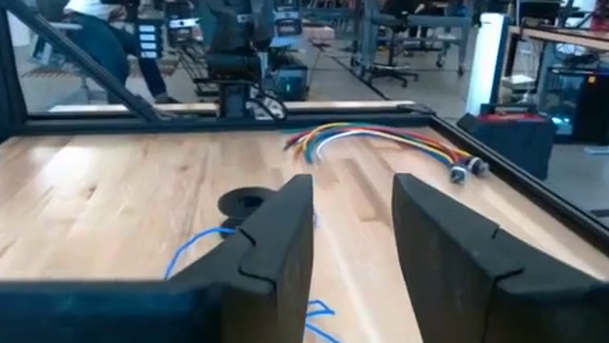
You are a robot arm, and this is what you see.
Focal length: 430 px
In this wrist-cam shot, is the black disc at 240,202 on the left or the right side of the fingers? Left.
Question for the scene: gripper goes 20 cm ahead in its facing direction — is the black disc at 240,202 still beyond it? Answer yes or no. Yes.
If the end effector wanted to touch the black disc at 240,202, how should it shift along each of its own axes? 8.6 cm to the left, 17.5 cm down and 28.4 cm forward.
